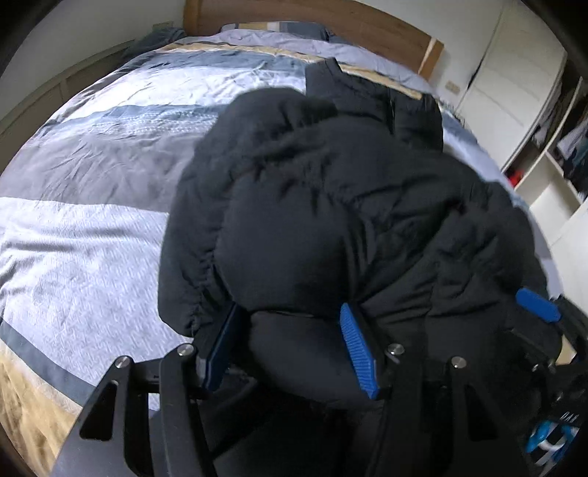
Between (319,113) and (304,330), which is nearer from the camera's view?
(304,330)

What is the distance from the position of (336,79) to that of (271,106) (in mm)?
261

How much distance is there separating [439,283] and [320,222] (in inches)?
2.87

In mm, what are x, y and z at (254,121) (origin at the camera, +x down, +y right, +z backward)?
(-91, -27, -143)

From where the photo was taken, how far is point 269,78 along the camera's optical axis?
1.504ft

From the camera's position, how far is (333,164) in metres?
0.120

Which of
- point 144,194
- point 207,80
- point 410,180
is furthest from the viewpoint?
point 207,80

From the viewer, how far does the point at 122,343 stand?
121mm

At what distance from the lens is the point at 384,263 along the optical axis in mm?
108

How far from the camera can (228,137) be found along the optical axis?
0.142 metres

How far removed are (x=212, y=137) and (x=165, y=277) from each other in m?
0.108

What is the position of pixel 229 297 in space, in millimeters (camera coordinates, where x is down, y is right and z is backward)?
(24, -31, -109)

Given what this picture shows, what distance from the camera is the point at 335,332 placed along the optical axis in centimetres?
10.3

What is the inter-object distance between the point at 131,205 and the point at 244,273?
171 mm

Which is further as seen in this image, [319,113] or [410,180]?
[319,113]

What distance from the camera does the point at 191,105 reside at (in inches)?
12.47

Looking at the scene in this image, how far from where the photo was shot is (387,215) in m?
0.111

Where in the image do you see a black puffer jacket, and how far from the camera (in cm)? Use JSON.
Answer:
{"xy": [349, 191], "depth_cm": 11.5}
